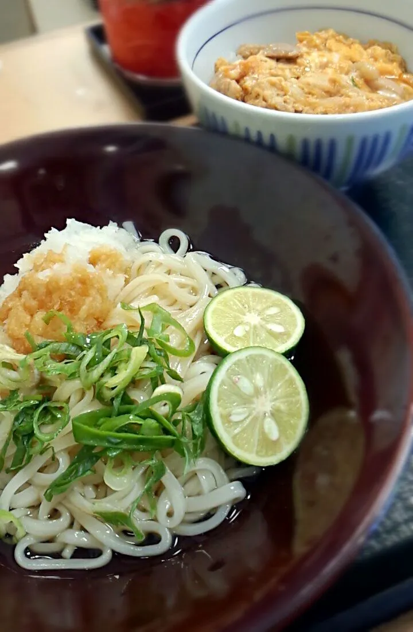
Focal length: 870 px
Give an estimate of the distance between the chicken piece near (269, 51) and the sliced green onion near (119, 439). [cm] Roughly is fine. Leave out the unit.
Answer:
23
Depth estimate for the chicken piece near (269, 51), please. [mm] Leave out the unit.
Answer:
459
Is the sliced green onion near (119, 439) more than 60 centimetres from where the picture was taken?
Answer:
no
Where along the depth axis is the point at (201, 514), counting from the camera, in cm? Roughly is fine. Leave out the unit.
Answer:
37
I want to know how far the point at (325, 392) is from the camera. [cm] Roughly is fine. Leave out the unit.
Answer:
37
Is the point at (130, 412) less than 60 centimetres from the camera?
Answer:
yes
